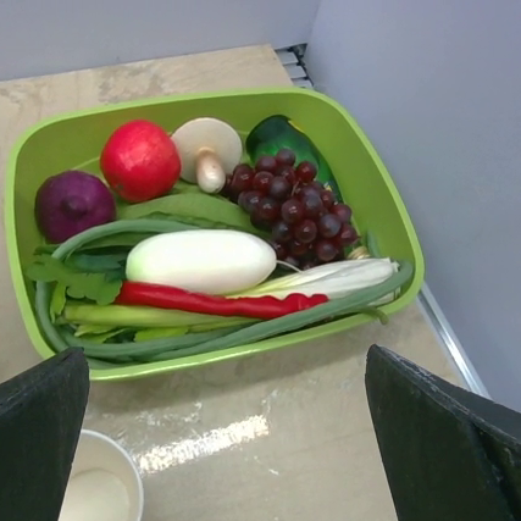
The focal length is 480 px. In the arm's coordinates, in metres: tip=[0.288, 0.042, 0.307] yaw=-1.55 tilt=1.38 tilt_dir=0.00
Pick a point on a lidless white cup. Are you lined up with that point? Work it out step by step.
Lidless white cup: pixel (100, 517)
Going straight down, the gripper lands at: (199, 488)
Offset right in the picture ≈ -0.078 m
Offset up in the picture ≈ -0.025 m
Picture right, in the arm's axes = (cos(yaw), sin(yaw)) = (cos(-1.55), sin(-1.55)) = (0.021, -1.000)
Picture up, in the arm's axes = (-sin(yaw), cos(yaw)) = (1.000, 0.021)
Move = offset right · picture right + offset up · picture up = -0.078 · (0.021, -1.000) + (-0.025) · (1.000, 0.021) = (-0.027, 0.077) m
New position = tip + move = (0.288, 0.042) + (-0.027, 0.077) = (0.261, 0.119) m
Length of the move = √((-0.027)² + 0.077²) = 0.082 m
Lined up (within 0.02 m)? 0.082 ≥ 0.02, so no
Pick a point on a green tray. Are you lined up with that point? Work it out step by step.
Green tray: pixel (67, 140)
Going straight down, the gripper lands at: (199, 488)
Offset right in the picture ≈ -0.144 m
Offset up in the picture ≈ 0.314 m
Picture right, in the arm's axes = (cos(yaw), sin(yaw)) = (cos(-1.55), sin(-1.55)) = (0.021, -1.000)
Picture up, in the arm's axes = (-sin(yaw), cos(yaw)) = (1.000, 0.021)
Move = offset right · picture right + offset up · picture up = -0.144 · (0.021, -1.000) + 0.314 · (1.000, 0.021) = (0.311, 0.151) m
New position = tip + move = (0.288, 0.042) + (0.311, 0.151) = (0.599, 0.193) m
Length of the move = √(0.311² + 0.151²) = 0.346 m
Lined up (within 0.02 m)? 0.346 ≥ 0.02, so no
